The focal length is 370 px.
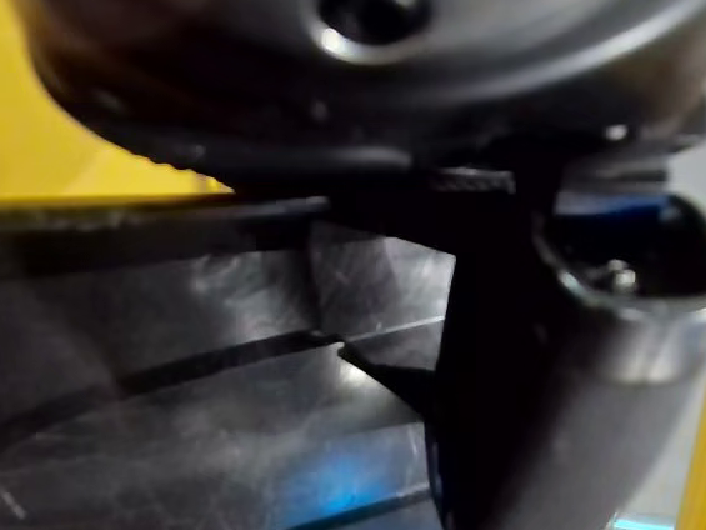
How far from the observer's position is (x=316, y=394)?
9.3 centimetres

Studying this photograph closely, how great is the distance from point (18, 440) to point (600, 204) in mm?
108

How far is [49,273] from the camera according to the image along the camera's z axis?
74 mm

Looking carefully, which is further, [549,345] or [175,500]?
[175,500]

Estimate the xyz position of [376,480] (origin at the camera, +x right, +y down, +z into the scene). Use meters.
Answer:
(0.006, 0.056, 0.095)

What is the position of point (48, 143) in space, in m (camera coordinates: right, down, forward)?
(-0.117, -0.047, 0.150)

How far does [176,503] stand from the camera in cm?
8.4

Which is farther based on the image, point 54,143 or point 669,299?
point 54,143

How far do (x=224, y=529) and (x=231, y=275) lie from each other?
6.0cm

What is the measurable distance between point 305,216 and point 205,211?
1.9 cm

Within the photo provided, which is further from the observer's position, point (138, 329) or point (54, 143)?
point (54, 143)

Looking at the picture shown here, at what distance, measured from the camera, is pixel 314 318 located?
0.301 ft

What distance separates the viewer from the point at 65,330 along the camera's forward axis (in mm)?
77

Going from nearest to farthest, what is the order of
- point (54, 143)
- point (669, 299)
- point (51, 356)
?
point (669, 299) < point (51, 356) < point (54, 143)

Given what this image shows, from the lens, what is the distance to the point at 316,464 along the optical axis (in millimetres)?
92

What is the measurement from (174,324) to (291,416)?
0.035 m

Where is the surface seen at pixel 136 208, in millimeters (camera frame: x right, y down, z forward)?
(-41, -11, 73)

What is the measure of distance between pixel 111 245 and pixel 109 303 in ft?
0.041

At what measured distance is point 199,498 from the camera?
0.281 feet

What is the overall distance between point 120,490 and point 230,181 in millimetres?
70

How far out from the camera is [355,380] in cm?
9.4

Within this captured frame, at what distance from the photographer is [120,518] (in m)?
0.081

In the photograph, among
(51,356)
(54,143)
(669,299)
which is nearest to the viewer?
(669,299)
